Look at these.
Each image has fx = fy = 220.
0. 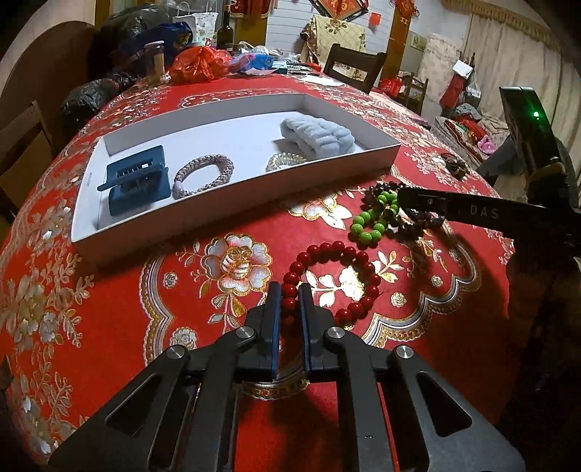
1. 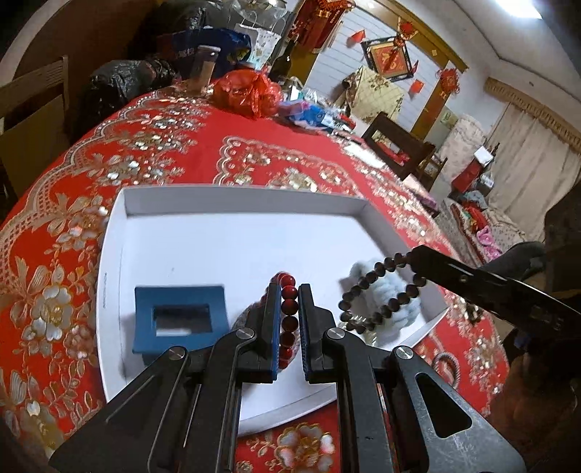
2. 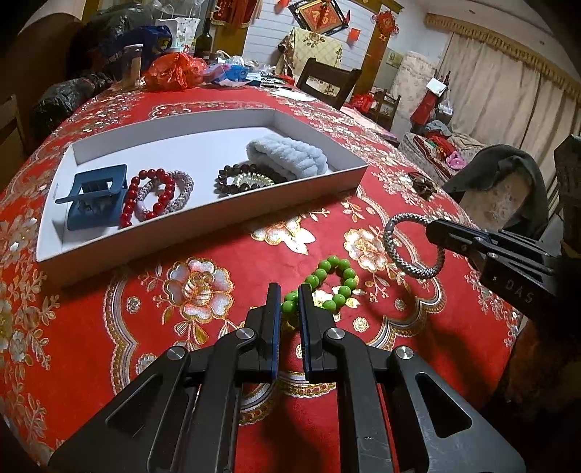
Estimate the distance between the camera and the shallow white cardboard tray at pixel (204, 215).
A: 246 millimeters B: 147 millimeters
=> B
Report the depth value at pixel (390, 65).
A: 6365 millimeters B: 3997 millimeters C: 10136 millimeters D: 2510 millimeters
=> D
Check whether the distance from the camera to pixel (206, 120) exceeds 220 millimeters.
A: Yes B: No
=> A
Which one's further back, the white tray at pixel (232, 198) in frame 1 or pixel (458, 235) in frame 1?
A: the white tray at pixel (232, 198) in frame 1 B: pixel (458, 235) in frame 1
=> B
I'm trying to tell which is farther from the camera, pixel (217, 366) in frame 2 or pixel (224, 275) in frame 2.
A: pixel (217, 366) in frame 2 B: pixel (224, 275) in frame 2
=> B
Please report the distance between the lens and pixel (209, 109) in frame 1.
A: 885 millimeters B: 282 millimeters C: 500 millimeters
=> C
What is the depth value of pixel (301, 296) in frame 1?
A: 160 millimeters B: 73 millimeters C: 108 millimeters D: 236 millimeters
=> C
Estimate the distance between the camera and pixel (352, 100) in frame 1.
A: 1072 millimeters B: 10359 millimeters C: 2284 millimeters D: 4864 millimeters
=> C
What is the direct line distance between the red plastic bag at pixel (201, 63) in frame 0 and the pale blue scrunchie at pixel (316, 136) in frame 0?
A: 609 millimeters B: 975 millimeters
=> A
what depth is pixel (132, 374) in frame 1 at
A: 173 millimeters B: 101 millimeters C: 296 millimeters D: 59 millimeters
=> B
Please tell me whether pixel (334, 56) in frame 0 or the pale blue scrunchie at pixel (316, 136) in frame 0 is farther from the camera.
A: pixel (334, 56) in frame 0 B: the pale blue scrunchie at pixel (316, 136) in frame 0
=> A
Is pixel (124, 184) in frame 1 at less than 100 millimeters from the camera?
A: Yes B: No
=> B
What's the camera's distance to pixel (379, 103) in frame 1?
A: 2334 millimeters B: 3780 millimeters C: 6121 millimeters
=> A
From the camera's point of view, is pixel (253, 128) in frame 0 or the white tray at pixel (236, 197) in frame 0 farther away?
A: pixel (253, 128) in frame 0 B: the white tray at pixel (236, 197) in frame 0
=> A
